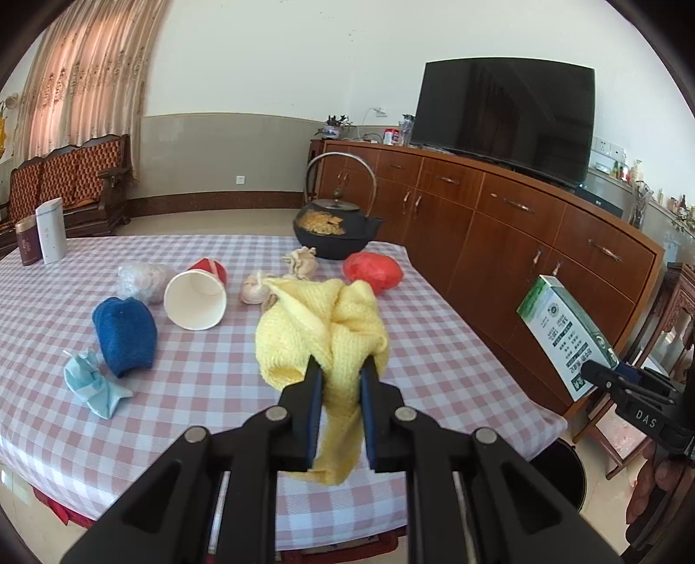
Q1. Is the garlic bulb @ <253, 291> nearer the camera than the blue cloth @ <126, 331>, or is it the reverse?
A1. the blue cloth

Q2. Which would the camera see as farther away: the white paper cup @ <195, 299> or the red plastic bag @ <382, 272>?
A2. the red plastic bag

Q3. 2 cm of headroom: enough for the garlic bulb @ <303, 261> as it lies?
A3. no

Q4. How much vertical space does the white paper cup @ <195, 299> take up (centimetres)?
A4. 5.8 cm

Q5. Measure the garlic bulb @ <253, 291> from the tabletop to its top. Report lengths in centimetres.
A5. 3.9 cm

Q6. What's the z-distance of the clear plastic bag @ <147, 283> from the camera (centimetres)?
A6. 26.0 cm

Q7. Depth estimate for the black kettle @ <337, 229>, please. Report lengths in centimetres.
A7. 42.5 cm

